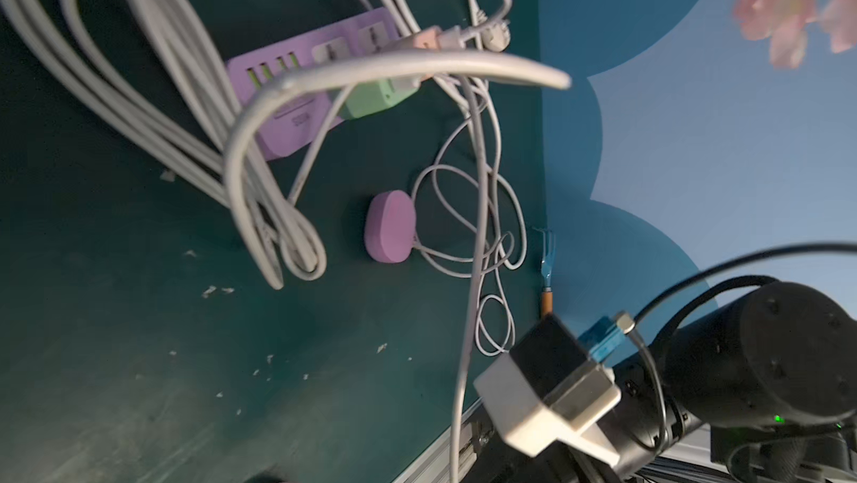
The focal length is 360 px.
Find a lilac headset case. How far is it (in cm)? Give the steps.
Pixel: (391, 210)
Edge pixels: (365, 224), (414, 228)
Size in the image = sqrt((414 - 365)^2 + (228 - 224)^2) = 49 px
True size: about 4.3 cm
Distance = focal length * true size / size in the image = 360 * 4.3 / 49 = 31.6 cm
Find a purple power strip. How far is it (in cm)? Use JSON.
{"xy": [352, 37], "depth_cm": 25.0}
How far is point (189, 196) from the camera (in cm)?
19.5
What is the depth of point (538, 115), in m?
0.665
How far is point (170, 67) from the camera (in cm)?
16.9
